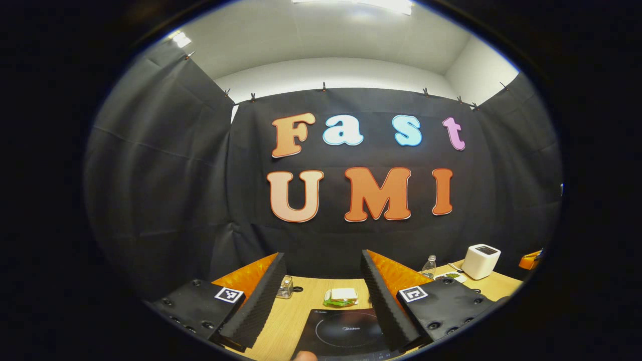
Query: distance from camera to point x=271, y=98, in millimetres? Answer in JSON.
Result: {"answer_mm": 992}
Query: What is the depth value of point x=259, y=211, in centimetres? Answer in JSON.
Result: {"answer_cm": 88.4}
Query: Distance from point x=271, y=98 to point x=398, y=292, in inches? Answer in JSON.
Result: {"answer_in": 50.5}
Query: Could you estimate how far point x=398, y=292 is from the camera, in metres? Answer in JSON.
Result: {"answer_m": 0.063}
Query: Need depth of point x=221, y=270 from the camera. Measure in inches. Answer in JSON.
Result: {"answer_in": 25.7}
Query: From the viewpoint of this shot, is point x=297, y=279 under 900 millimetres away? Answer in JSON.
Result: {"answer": true}
